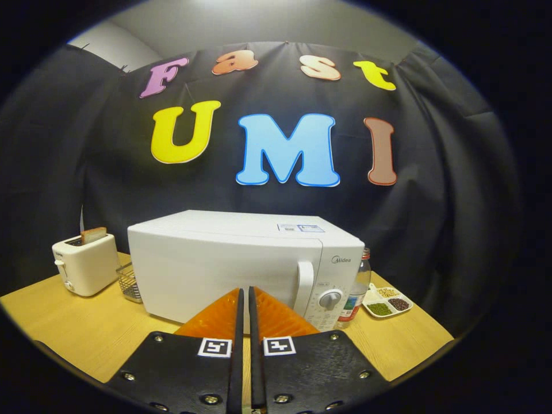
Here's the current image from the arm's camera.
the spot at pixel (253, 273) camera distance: 0.248 m
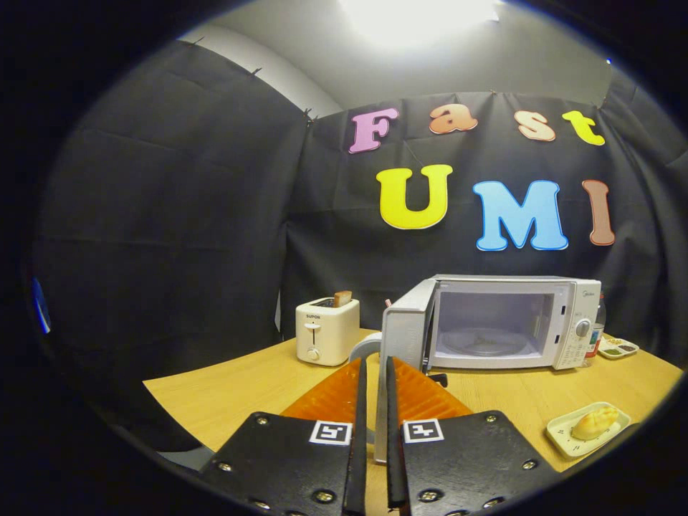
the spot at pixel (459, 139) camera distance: 0.795 m
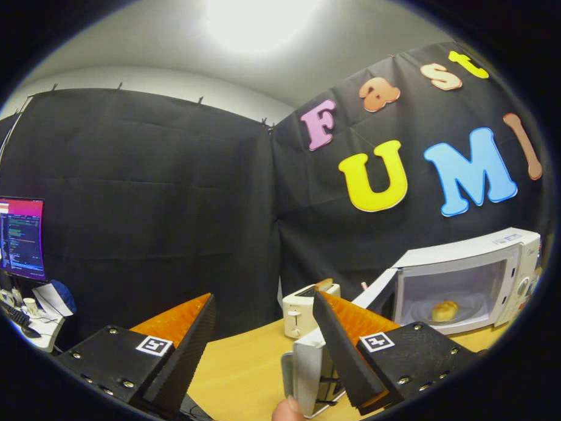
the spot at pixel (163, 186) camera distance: 0.761 m
